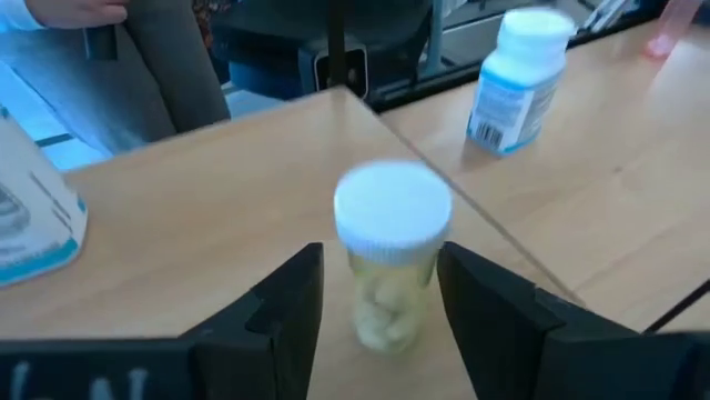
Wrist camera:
Input: Is it wrong to say the white bottle located at (524, 66) isn't to the left of the small medicine bottle located at (393, 203)?
Output: no
Input: Which way should a wrist camera swing, right or left, to re-center its view from the small medicine bottle located at (393, 203) to the white bottle located at (524, 66)?
Output: right
Input: Would a stick that only spans the distance from the camera to the small medicine bottle located at (393, 203) be long enough to touch the white bottle located at (524, 66) from the camera?
Output: no
Input: In OpenGL-style texture coordinates with v = 0 at the bottom of the image, which has the greater v, the small medicine bottle located at (393, 203) or the white bottle located at (524, 66)?
Output: the white bottle
Input: First claim: the small medicine bottle located at (393, 203) is not nearer the camera than the white bottle located at (524, 66). Second claim: the white bottle located at (524, 66) is not nearer the camera than the small medicine bottle located at (393, 203). Which is accurate, the first claim or the second claim?
Output: the second claim
